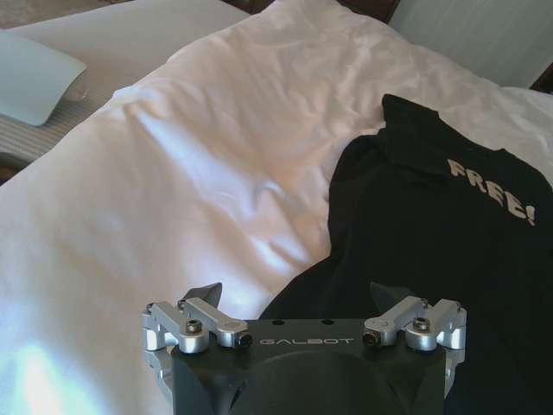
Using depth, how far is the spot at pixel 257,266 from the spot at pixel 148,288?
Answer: approximately 3.5 inches
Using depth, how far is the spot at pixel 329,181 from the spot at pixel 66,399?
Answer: approximately 12.8 inches
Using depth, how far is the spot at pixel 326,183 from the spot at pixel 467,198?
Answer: approximately 9.3 inches
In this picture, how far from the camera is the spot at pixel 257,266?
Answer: approximately 11.3 inches
